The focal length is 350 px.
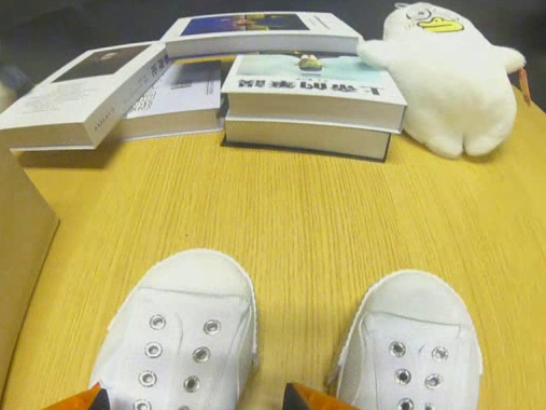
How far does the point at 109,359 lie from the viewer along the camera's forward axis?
0.153m

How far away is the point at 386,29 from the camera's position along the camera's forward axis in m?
0.364

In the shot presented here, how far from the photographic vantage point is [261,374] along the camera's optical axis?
19.7cm

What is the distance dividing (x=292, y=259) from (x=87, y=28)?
2.374 ft

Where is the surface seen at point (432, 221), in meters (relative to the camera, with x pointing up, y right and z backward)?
(-0.011, 0.141, -0.289)

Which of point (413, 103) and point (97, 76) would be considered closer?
point (413, 103)

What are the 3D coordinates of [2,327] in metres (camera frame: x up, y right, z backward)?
(-0.097, -0.192, -0.185)

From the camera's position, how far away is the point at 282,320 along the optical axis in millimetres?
226

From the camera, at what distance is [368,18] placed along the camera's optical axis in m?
0.609

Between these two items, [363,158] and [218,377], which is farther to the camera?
[363,158]

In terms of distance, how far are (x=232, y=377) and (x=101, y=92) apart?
0.364 meters

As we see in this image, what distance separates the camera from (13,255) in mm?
214

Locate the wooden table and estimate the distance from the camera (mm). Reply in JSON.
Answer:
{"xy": [316, 221], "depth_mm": 290}

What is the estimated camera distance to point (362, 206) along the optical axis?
30.2 cm

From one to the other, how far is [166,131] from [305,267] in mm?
245

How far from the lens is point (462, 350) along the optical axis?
0.514ft

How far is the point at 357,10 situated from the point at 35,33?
689 mm

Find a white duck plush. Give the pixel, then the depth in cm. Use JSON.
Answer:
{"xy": [450, 76], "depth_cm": 30.6}

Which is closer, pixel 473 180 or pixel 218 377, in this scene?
pixel 218 377
